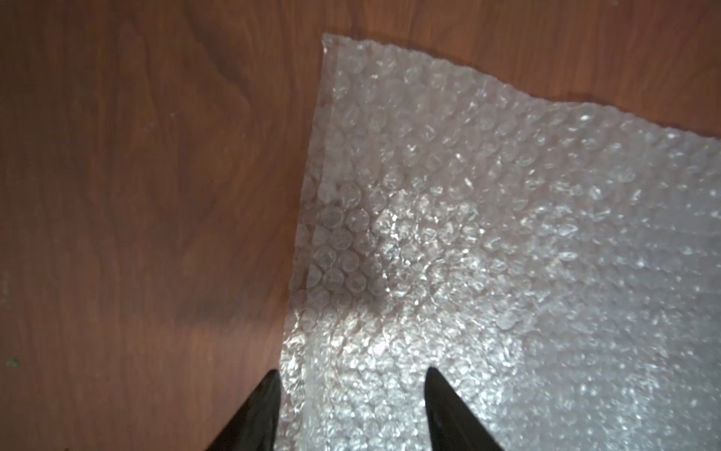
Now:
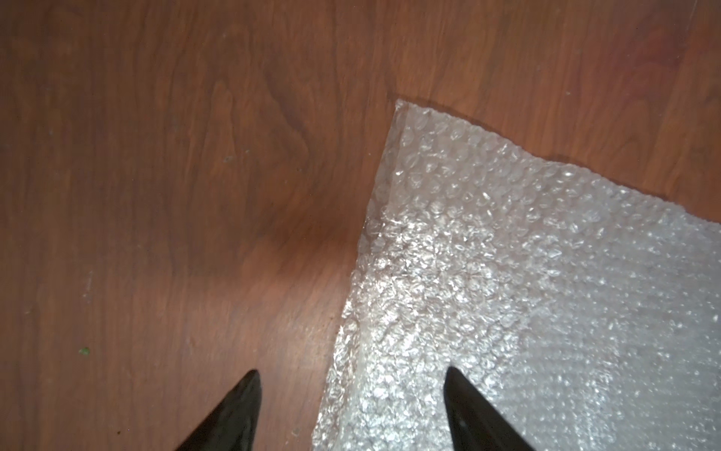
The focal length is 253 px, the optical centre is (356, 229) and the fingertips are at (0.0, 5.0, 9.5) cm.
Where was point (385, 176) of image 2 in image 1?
[319, 144]
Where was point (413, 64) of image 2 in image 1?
out of view
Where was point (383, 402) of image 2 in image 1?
[350, 424]
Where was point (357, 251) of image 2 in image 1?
[298, 243]
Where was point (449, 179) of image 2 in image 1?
[405, 139]
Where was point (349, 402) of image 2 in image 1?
[307, 425]
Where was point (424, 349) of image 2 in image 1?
[396, 361]
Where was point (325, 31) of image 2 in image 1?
out of view
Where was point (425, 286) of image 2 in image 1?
[390, 283]
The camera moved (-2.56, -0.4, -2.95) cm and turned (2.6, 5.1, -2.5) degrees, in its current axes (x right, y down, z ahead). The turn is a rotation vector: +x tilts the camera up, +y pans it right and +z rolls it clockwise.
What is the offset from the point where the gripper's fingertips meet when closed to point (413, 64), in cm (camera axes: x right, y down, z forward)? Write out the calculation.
Same point in image 1: out of view, so can't triangulate
Estimated depth: about 13.1 cm
Right of the camera: about 2.9 cm
Down from the camera: about -8.0 cm
Offset = (right, down, depth) - fingertips = (2.9, -8.0, 13.1) - (0.0, 5.0, 9.5) = (2.9, -13.0, 3.6) cm
Between the fingers? no
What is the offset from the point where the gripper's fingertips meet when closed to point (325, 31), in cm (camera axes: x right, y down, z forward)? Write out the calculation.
Same point in image 1: out of view, so can't triangulate
Estimated depth: about 12.1 cm
Right of the camera: about -1.5 cm
Down from the camera: about -8.9 cm
Offset = (right, down, depth) - fingertips = (-1.5, -8.9, 12.1) - (0.0, 5.0, 9.5) = (-1.5, -13.9, 2.6) cm
Between the fingers? no
